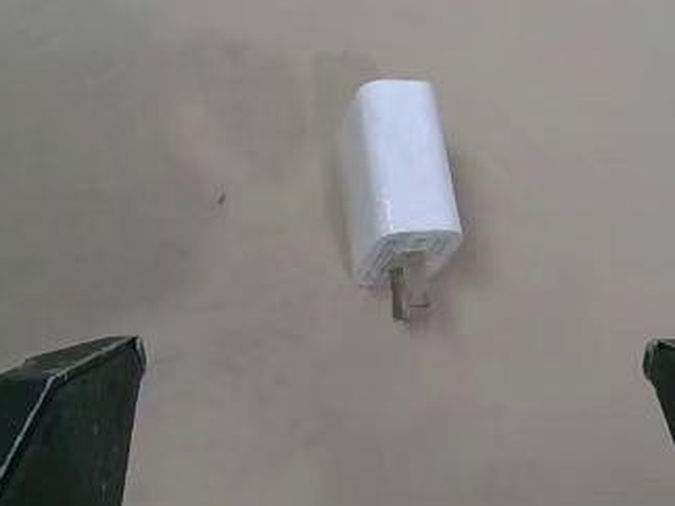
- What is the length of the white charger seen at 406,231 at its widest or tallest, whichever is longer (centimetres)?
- 7.0 centimetres
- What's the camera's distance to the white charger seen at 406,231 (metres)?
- 0.218 metres
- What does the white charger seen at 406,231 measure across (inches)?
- 1.2 inches
